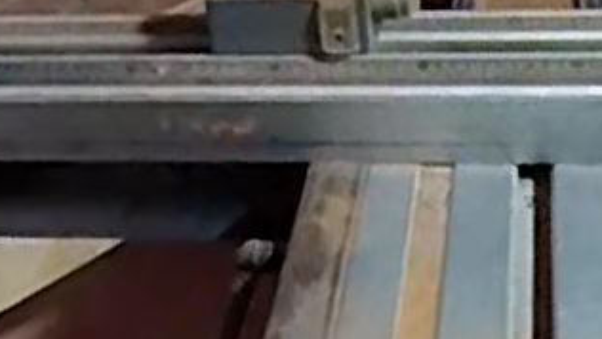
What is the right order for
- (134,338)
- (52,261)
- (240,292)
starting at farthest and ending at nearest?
(134,338) → (52,261) → (240,292)

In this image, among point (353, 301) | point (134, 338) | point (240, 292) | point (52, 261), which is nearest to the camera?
point (353, 301)

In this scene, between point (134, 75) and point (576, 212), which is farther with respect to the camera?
point (134, 75)

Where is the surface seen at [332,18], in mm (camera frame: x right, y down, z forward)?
(21, -99, 807)

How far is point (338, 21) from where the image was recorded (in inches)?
31.82

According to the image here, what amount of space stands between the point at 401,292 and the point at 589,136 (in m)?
0.185

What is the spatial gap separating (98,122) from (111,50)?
51mm

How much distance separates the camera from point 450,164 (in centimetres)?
82.5

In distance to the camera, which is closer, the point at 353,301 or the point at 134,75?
the point at 353,301

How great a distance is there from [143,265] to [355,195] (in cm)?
113.7

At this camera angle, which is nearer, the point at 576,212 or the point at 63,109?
the point at 576,212

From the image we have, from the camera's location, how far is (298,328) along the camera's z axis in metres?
0.703

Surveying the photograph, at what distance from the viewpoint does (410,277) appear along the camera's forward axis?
0.731 m

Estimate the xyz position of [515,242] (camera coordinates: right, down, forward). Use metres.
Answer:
(0.131, 0.045, 0.752)

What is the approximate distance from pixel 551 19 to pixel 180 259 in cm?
115.2

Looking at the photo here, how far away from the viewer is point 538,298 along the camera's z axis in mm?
710

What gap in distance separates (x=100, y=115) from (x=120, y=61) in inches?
1.55

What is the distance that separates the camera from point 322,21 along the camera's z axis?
809 mm

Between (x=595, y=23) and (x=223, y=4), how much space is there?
24.8 cm

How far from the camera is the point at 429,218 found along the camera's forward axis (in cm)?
77.8

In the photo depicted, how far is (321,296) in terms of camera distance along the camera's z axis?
724 millimetres

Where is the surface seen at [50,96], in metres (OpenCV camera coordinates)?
(-0.171, -0.050, 0.855)

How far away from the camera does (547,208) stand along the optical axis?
781 mm
